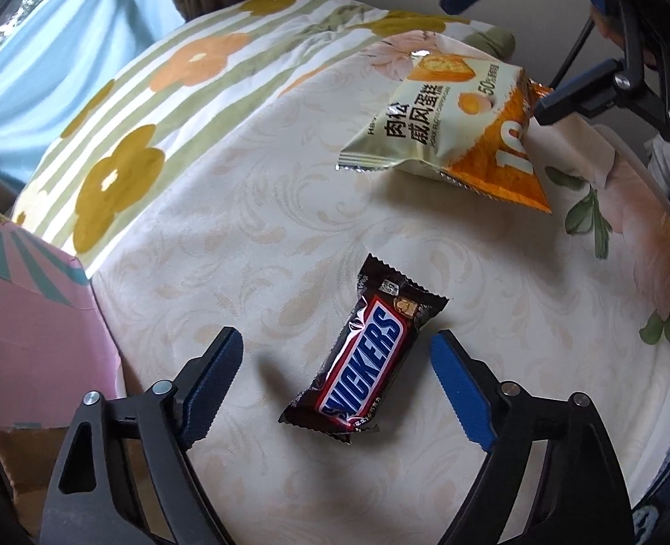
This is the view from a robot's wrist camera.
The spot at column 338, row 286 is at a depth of 5.2 in.
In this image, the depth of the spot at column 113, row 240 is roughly 14.2 in.
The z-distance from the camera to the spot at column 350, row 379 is 4.1 in.
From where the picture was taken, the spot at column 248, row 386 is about 4.8 in away.
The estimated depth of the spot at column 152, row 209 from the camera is 6.1 in.
